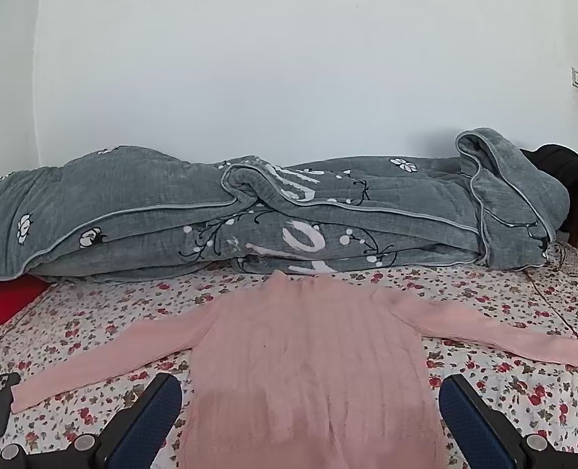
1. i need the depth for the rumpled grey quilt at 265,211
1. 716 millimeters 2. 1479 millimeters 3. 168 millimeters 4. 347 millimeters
1
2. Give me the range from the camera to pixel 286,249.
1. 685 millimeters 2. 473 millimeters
1
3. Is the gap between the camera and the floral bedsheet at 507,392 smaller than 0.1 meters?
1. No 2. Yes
1
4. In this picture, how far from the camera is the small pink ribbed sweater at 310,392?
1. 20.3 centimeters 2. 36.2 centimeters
2
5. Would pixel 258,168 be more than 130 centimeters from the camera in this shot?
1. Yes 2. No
2
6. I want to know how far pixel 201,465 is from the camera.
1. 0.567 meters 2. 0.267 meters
2
